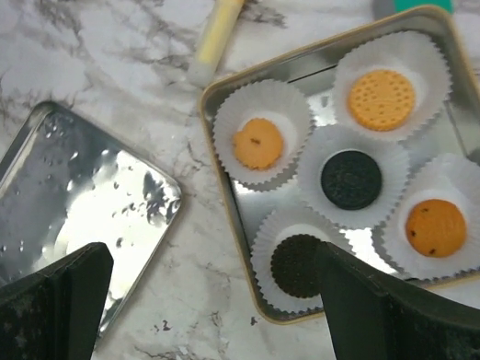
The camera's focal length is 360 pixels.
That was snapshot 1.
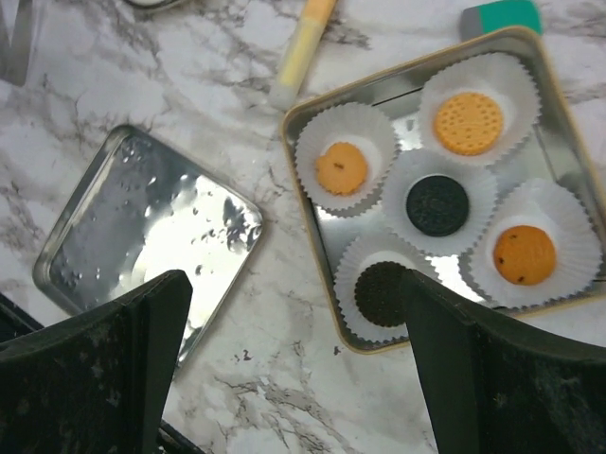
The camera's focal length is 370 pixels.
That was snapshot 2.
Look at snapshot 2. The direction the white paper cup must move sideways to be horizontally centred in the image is left.
